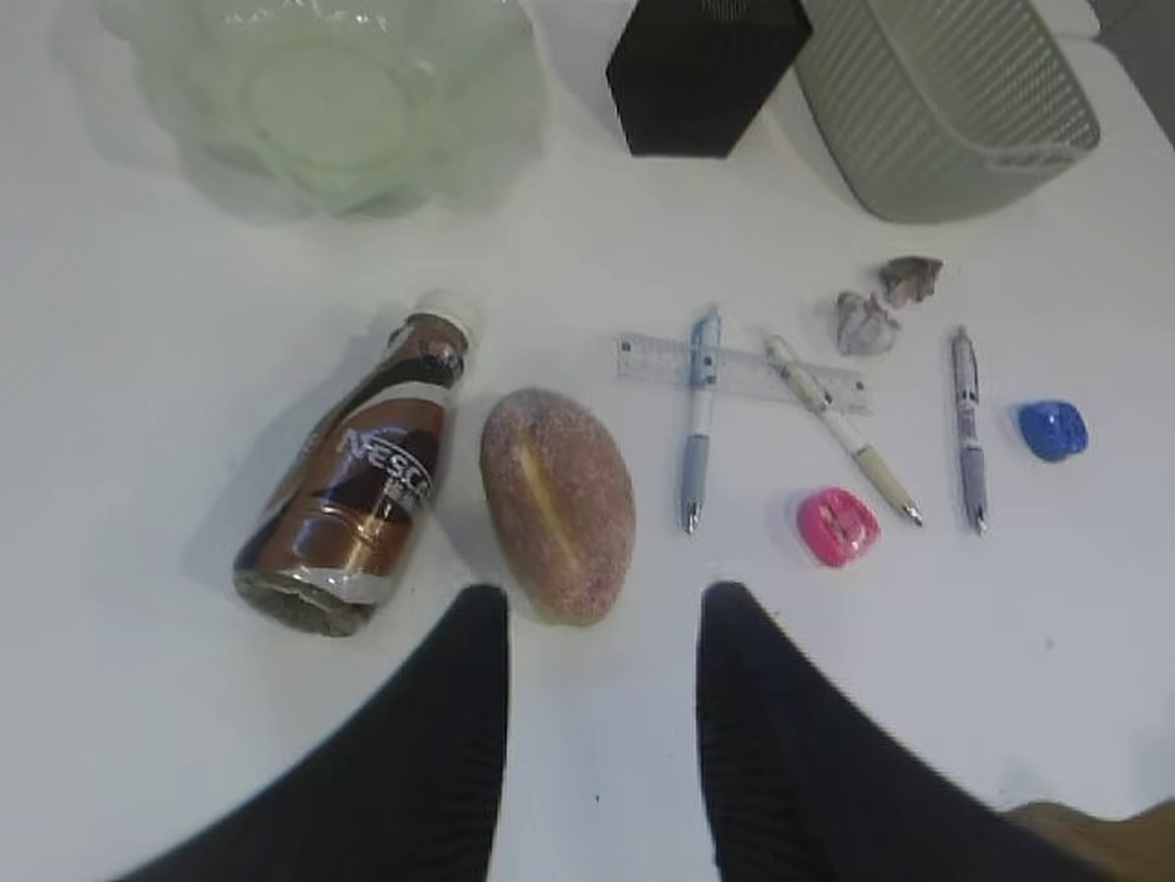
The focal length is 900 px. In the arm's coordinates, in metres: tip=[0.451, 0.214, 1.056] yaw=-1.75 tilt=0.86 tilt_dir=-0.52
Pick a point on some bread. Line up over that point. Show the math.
Bread: pixel (555, 502)
Spot straight below the gripper: (335, 768)
Error right in the image ~ 0.072 m
Error up in the image ~ 0.103 m
Image right, in the arm's axes = (cos(yaw), sin(yaw)) = (cos(-1.75), sin(-1.75)) = (-0.178, -0.984)
Image up, in the arm's axes = (-sin(yaw), cos(yaw)) = (0.984, -0.178)
Move = error right * image right + error up * image up = 0.072 * (-0.178, -0.984) + 0.103 * (0.984, -0.178) = (0.089, -0.089) m
Target = tip + move = (0.451, 0.214) + (0.089, -0.089) = (0.540, 0.125) m
Length of the move = sqrt(0.089**2 + (-0.089)**2) = 0.126 m
Already lined up (within 0.02 m)? 0.126 >= 0.02, so no
